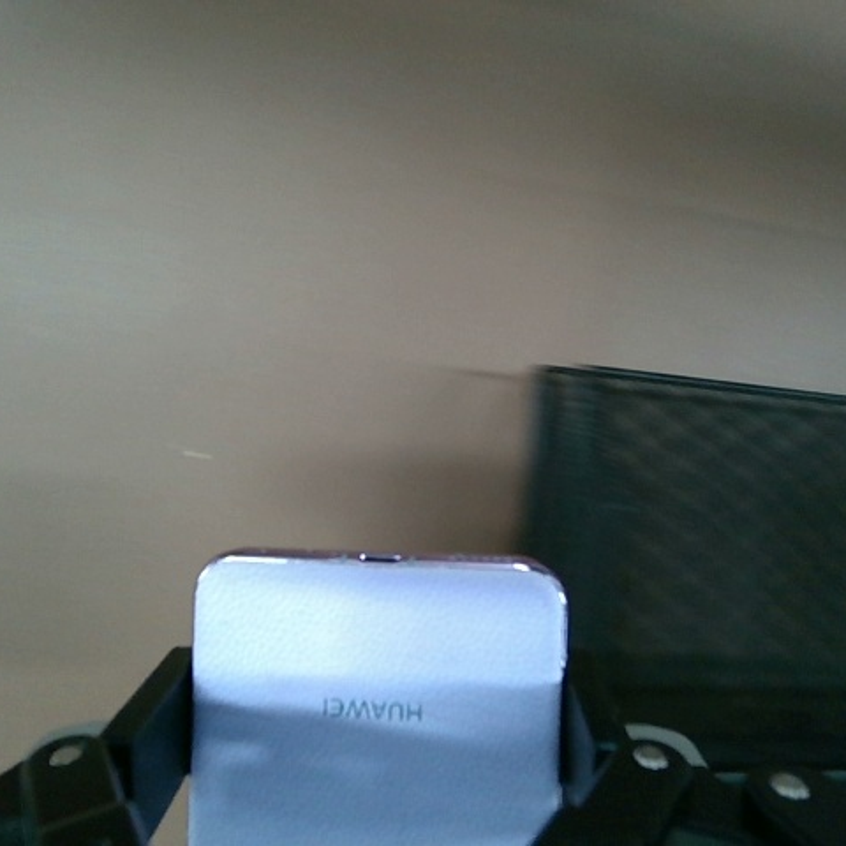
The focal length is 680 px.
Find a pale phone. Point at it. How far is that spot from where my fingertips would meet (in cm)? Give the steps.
Where the fingertips would meet: at (386, 674), depth ≈ 16.4 cm
Pale phone: at (378, 691), depth ≈ 13.2 cm
Forward = object depth - fingertip depth = 13.2 - 16.4 = -3.2 cm
Right of the fingertips ≈ 0.1 cm
Down from the fingertips ≈ -0.8 cm
Total distance = √(forward² + right² + down²) = √((-3.2)² + 0.1² + (-0.8)²) = 3.3 cm
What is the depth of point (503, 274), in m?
0.358
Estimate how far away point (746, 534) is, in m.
0.390
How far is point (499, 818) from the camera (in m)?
0.131
